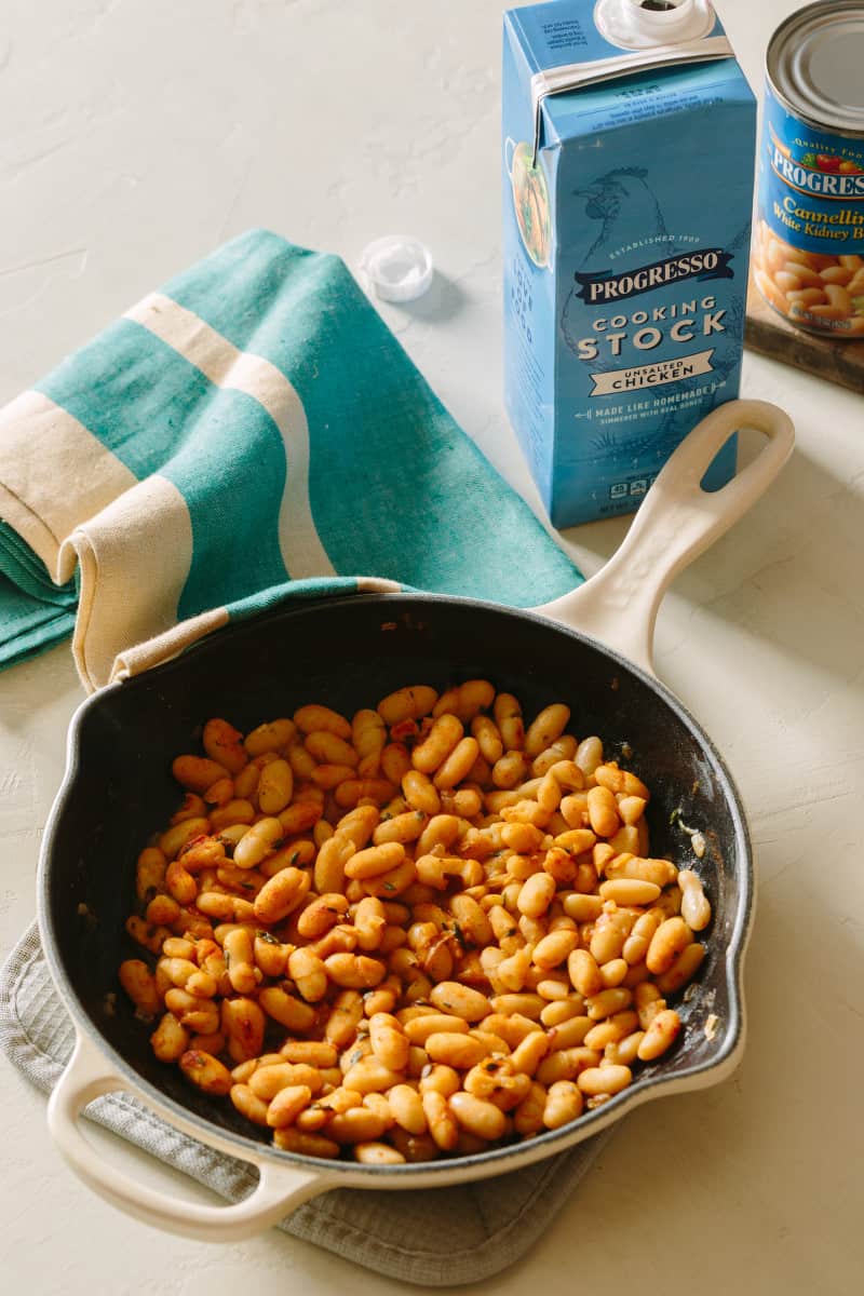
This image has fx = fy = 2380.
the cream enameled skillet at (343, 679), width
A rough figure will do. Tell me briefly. Around 233 millimeters across.
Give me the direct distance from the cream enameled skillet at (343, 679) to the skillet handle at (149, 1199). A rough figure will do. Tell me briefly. Roughly 254 millimeters in a straight line.
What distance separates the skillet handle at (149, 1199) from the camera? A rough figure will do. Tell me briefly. Roughly 770 millimeters.
